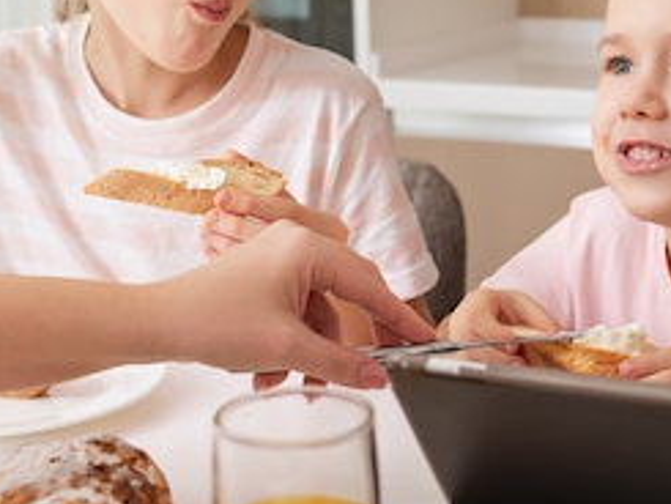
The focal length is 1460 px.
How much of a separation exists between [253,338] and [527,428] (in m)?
0.27

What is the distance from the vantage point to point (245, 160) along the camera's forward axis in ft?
5.60

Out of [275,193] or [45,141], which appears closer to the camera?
[275,193]

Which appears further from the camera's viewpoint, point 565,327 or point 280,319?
point 565,327

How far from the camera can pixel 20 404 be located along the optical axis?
1.32 m

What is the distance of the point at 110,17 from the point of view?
6.23 ft

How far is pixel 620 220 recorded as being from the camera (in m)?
1.57

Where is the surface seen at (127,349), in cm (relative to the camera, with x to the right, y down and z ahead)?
(-15, 7, 107)

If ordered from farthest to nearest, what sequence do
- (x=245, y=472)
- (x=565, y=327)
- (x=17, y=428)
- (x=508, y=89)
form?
(x=508, y=89)
(x=565, y=327)
(x=17, y=428)
(x=245, y=472)

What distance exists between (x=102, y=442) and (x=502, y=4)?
246 centimetres

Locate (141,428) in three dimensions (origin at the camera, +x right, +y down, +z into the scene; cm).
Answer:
(-17, 15, 128)

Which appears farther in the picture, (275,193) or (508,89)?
(508,89)

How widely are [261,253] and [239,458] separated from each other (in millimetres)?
332

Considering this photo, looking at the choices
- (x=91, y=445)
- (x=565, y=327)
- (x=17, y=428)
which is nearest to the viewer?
(x=91, y=445)

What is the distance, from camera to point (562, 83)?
108 inches

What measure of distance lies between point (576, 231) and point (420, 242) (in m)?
0.27

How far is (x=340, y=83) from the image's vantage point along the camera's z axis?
1.93 metres

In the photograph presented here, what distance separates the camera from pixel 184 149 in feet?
6.18

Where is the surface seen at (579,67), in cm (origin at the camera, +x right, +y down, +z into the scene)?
(51, -39, 302)

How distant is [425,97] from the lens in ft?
9.06

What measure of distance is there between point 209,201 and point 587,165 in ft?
3.76

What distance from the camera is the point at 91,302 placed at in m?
1.07

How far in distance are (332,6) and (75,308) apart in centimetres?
186
